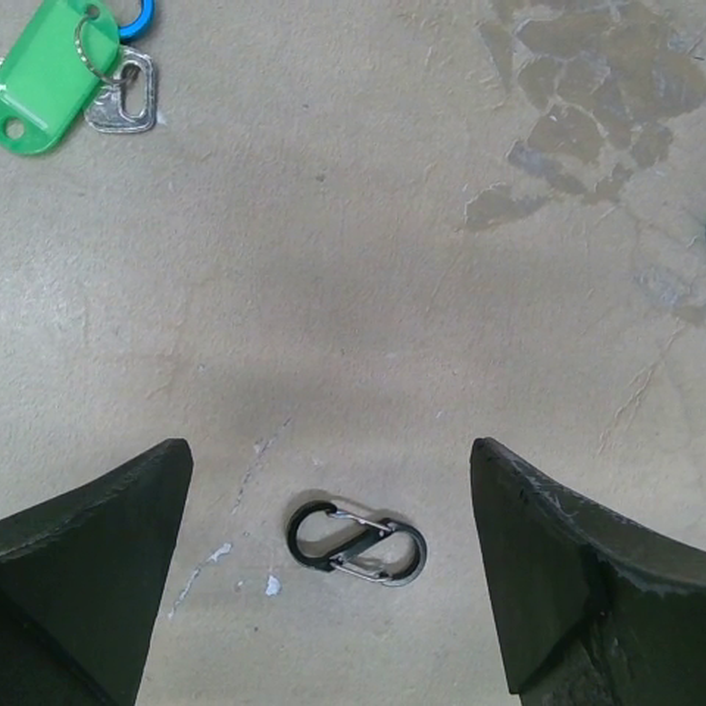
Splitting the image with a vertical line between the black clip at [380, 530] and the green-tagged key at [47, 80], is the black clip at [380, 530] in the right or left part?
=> right
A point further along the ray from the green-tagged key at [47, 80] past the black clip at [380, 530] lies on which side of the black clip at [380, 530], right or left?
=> right
